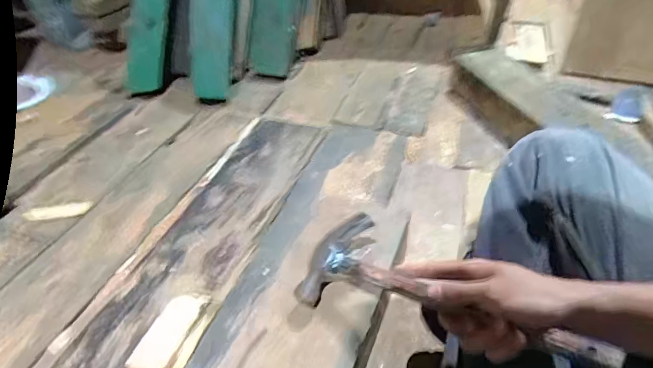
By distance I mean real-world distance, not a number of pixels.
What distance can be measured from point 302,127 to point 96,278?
55.8 centimetres

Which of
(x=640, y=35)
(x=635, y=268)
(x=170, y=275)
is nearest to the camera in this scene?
(x=635, y=268)

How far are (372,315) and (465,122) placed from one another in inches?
24.97

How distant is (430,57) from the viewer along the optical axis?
125.6cm

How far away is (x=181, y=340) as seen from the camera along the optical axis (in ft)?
1.882

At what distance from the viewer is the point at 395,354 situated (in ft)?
1.813

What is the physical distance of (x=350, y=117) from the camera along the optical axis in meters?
1.045

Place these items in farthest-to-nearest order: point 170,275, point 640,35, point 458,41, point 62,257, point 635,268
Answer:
point 458,41
point 640,35
point 62,257
point 170,275
point 635,268

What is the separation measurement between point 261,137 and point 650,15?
1.073m

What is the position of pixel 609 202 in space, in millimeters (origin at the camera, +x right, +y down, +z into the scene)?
(269, 17, 385)

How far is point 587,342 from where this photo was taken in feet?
0.974

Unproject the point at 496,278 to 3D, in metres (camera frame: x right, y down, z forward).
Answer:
(0.146, 0.081, 0.348)

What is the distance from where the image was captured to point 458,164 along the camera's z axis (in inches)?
34.86

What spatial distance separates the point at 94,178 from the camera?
3.031 ft

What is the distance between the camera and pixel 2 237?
776 millimetres

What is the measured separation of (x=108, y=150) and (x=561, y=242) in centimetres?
101.6

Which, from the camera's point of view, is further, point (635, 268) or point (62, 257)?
point (62, 257)

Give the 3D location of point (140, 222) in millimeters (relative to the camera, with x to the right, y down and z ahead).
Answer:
(-350, 73, 763)

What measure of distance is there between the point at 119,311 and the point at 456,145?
0.743m

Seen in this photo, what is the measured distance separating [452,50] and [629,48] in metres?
0.480

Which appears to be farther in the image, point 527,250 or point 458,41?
point 458,41

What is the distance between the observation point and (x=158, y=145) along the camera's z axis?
1043mm

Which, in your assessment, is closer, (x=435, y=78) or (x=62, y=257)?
(x=62, y=257)
